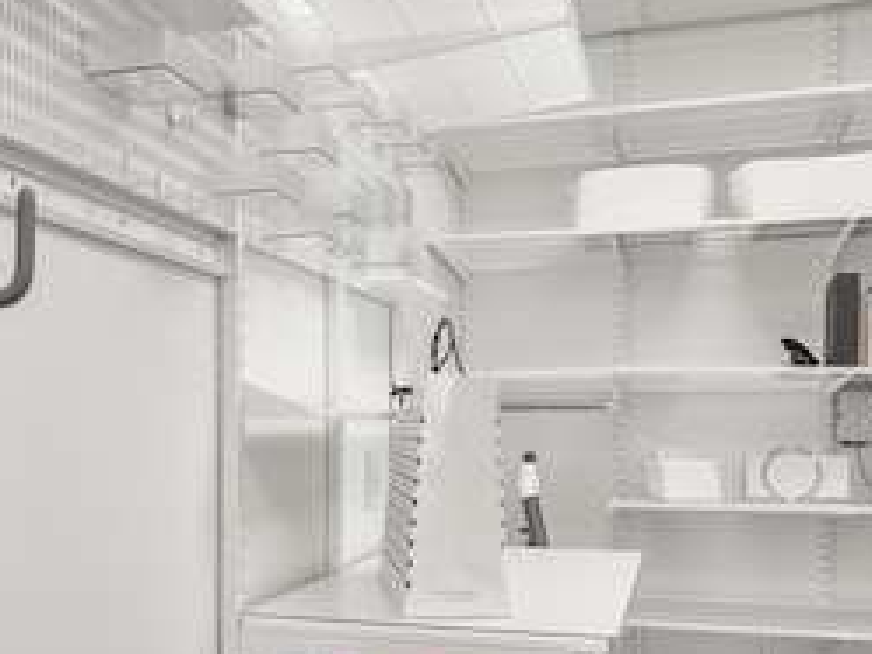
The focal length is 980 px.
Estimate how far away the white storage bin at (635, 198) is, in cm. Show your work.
Edges: (573, 203), (714, 195)
True span ~ 38.8 cm
Span in the image = sqrt((714 - 573)**2 + (203 - 195)**2) = 141 px
Depth = focal length * true span / span in the image = 980 * 38.8 / 141 = 269.7 cm
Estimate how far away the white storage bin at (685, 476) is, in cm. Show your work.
Edges: (647, 476), (720, 476)
True span ~ 21.3 cm
Span in the image = 720 - 647 = 73 px
Depth = focal length * true span / span in the image = 980 * 21.3 / 73 = 285.9 cm
